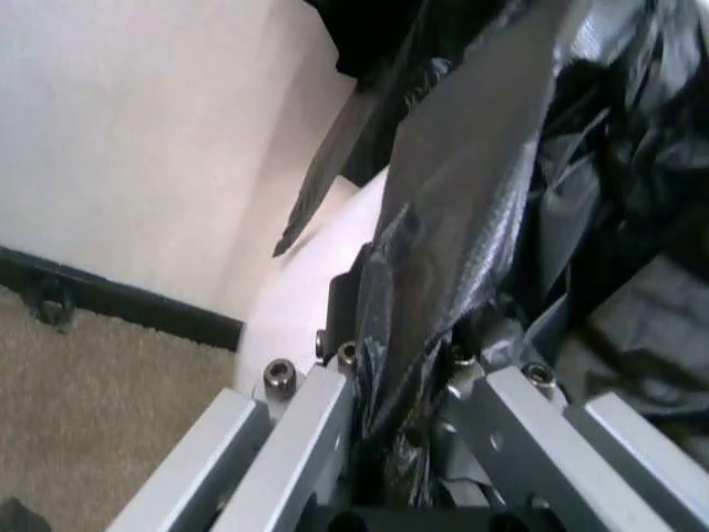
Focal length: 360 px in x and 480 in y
Q: Estimate the camera's range to the spot at (271, 52).
(A) 0.600m
(B) 0.335m
A: B
Q: Estimate the camera's range to the spot at (53, 500).
(A) 0.181m
(B) 0.256m
(C) 0.128m
(D) 0.363m
A: D
Q: Estimate the camera's range to the spot at (504, 468).
(A) 0.049m
(B) 0.078m
(C) 0.199m
(D) 0.124m
A: B
Q: Estimate the camera's range to the spot at (359, 365).
(A) 0.268m
(B) 0.097m
(C) 0.161m
A: B
